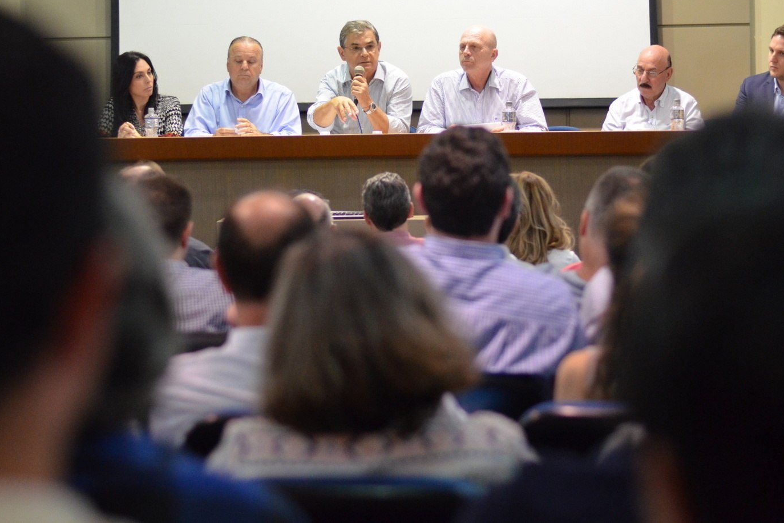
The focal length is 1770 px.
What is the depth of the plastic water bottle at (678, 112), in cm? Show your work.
Edges: (677, 97), (677, 131)
Actual size ≈ 18.6 cm
Size in the image = 131 - 97 = 34 px
Distance from the camera = focal length * actual size / size in the image = 1770 * 18.6 / 34 = 968.3 cm
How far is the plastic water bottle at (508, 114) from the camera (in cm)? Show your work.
Edges: (509, 101), (508, 131)
Actual size ≈ 16.5 cm
Size in the image = sqrt((509 - 508)^2 + (131 - 101)^2) = 30 px
Distance from the camera = focal length * actual size / size in the image = 1770 * 16.5 / 30 = 973.5 cm
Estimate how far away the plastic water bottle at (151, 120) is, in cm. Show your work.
Edges: (151, 107), (151, 137)
Actual size ≈ 16.7 cm
Size in the image = 137 - 107 = 30 px
Distance from the camera = focal length * actual size / size in the image = 1770 * 16.7 / 30 = 985.3 cm
